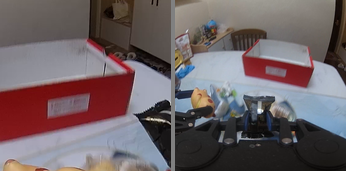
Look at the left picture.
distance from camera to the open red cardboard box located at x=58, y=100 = 15.8 inches
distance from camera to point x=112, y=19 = 124.0 inches
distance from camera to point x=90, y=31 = 138.8 inches
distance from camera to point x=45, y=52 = 22.7 inches
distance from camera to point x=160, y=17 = 95.6 inches
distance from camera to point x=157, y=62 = 106.3 inches
